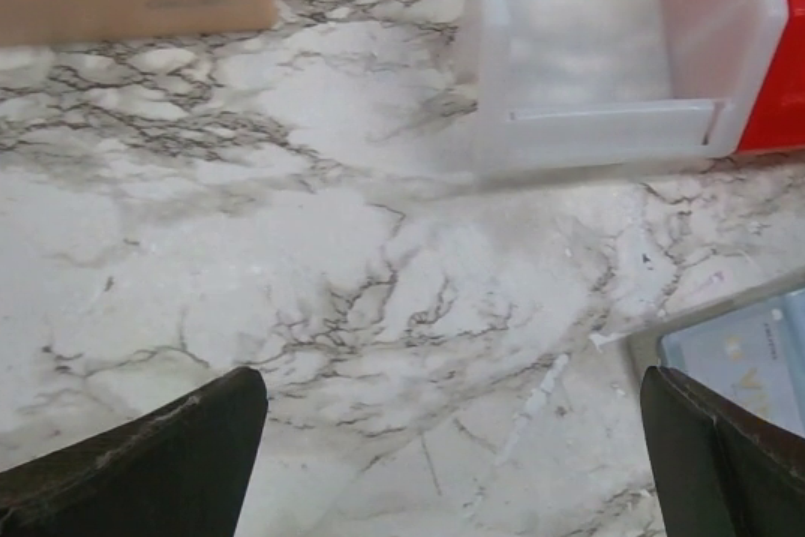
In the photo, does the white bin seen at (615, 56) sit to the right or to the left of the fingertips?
Right
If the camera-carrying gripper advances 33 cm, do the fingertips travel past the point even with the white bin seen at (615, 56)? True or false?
True
